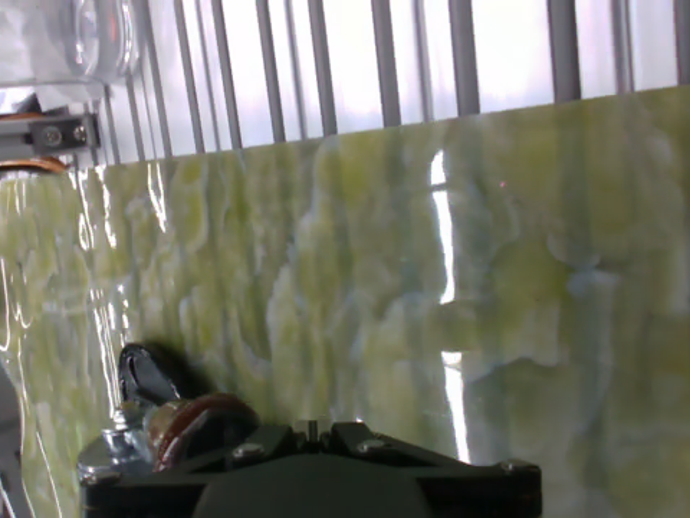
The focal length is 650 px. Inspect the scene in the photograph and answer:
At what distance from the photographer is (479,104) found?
0.815 feet

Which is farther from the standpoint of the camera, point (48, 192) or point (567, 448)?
point (48, 192)

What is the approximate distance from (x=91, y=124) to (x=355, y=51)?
0.29 meters

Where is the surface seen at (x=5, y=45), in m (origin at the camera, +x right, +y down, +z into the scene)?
(-0.247, -0.155, 0.464)

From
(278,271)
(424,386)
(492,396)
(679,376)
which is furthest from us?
(278,271)

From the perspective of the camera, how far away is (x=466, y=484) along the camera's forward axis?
0.386ft

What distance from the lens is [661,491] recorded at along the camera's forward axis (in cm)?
22.5

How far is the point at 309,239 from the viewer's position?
33.5cm

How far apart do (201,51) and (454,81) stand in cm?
18.4

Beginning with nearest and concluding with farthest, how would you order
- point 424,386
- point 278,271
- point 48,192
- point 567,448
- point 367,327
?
point 567,448 → point 424,386 → point 367,327 → point 278,271 → point 48,192

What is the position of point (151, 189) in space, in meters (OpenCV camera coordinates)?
(-0.136, -0.049, 0.452)

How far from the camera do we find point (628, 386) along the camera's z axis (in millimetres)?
226

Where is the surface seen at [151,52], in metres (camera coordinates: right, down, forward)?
(-0.126, -0.134, 0.418)

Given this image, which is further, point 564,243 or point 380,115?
point 380,115

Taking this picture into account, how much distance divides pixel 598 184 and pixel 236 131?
21.2cm

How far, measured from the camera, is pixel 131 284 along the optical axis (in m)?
0.51

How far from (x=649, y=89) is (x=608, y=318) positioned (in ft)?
0.25

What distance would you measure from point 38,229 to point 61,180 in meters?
0.09

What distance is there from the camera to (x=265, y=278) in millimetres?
371

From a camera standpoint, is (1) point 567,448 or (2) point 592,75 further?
(1) point 567,448

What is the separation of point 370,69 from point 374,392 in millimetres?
153

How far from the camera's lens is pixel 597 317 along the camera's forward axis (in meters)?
0.23

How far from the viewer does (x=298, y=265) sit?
1.137 feet
